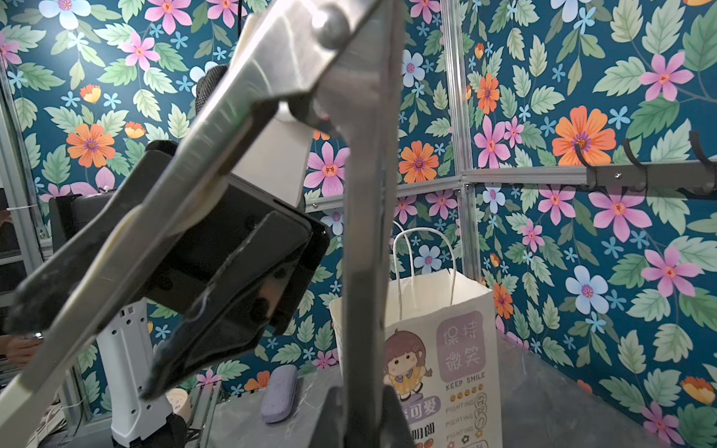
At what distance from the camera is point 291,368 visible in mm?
765

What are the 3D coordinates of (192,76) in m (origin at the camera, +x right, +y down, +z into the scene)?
(-0.373, -0.310, 0.713)

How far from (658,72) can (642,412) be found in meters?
0.51

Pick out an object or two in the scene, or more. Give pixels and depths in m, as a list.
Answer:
- lavender case [279,394]: 0.684 m

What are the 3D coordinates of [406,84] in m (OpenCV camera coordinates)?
(0.128, -0.345, 0.852)

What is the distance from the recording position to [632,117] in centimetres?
49.8

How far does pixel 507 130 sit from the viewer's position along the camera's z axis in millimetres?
742

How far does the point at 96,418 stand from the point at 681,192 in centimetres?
117.2

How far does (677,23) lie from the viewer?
425 millimetres

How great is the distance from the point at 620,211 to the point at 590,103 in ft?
0.58

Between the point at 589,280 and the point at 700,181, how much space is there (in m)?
0.26

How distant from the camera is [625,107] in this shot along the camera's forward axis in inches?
19.84

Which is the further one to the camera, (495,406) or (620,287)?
(620,287)

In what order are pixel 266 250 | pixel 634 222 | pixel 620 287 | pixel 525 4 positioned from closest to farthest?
pixel 266 250 → pixel 634 222 → pixel 620 287 → pixel 525 4

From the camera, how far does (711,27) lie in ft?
1.29

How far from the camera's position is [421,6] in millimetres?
842

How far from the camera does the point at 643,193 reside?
1.661 feet

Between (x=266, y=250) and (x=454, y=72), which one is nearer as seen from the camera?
(x=266, y=250)
